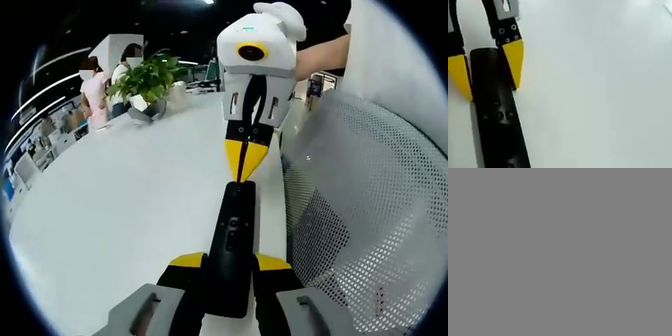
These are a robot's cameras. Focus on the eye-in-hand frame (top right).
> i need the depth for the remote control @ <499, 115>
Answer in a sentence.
The remote control @ <499, 115> has a depth from the camera of 0.143 metres.
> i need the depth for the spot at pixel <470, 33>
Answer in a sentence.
The spot at pixel <470, 33> has a depth from the camera of 0.209 metres.
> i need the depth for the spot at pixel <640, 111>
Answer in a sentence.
The spot at pixel <640, 111> has a depth from the camera of 0.207 metres.
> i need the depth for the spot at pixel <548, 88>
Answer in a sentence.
The spot at pixel <548, 88> has a depth from the camera of 0.191 metres.
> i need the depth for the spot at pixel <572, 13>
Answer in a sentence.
The spot at pixel <572, 13> has a depth from the camera of 0.285 metres.
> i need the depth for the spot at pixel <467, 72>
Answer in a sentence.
The spot at pixel <467, 72> has a depth from the camera of 0.147 metres.
